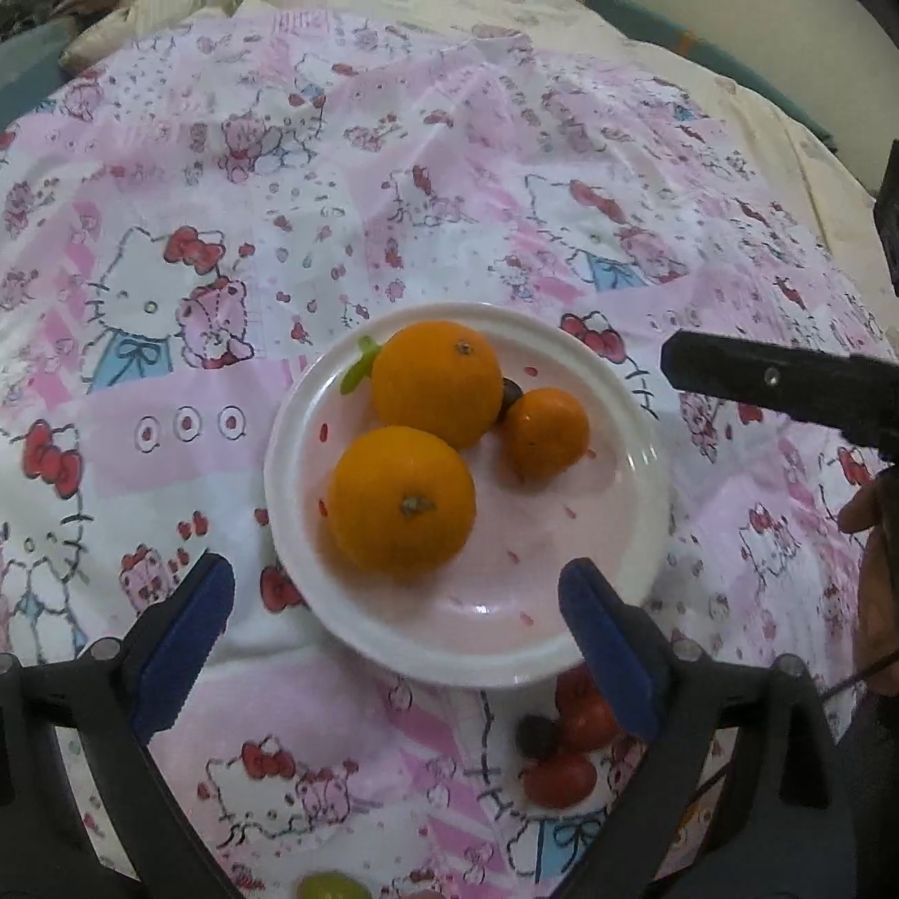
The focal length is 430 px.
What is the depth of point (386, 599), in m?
0.179
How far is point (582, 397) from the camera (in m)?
0.227
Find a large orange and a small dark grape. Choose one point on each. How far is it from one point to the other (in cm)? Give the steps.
Large orange: pixel (401, 501), depth ~ 15.3 cm
Small dark grape: pixel (536, 735), depth ~ 15.4 cm
Offset across the image ~ 12.9 cm
Depth offset = 15.4 - 15.3 = 0.1 cm
Distance = sqrt(offset across the image**2 + depth offset**2) = sqrt(12.9**2 + 0.1**2) = 12.9 cm
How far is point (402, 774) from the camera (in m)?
0.152
